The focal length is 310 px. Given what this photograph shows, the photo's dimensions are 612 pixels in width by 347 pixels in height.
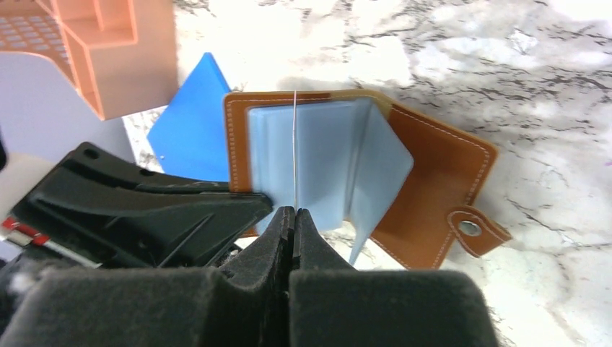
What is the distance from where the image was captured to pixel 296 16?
8.60 inches

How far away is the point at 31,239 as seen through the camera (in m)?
0.15

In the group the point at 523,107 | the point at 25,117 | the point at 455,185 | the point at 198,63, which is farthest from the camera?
the point at 25,117

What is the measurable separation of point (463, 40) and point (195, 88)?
271 mm

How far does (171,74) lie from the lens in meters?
0.36

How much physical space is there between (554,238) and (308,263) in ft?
0.49

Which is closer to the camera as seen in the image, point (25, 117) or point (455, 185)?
point (455, 185)

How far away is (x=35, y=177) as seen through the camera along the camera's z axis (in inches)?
6.84

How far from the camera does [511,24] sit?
139 millimetres

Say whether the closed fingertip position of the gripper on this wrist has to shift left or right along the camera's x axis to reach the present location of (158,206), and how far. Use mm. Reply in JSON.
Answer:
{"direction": "left", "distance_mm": 80}

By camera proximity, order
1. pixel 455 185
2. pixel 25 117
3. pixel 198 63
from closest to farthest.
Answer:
pixel 455 185
pixel 198 63
pixel 25 117

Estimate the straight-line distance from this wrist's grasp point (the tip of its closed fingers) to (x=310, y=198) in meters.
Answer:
0.05

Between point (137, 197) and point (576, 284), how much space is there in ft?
0.79

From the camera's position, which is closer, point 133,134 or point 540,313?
point 540,313

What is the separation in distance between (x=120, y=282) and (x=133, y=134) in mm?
623

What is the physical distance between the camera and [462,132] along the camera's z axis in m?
0.16

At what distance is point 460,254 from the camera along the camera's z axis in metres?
0.20

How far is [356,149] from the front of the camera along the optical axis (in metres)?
0.19

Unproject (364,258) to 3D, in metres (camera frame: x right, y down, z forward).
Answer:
(0.048, 0.071, 0.267)

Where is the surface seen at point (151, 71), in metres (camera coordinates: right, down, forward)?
(-0.173, -0.114, 0.344)

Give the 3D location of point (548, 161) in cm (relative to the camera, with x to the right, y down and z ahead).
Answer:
(11.6, -0.7, 14.9)

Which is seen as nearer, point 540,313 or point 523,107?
point 523,107

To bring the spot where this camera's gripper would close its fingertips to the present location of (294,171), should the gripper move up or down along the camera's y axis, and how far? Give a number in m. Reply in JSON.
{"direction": "up", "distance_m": 0.021}

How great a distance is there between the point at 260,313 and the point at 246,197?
144 millimetres

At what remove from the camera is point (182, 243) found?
0.642 feet

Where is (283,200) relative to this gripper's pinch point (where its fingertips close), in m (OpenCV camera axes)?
(-0.010, -0.003, 0.049)

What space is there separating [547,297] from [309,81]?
20.0 centimetres
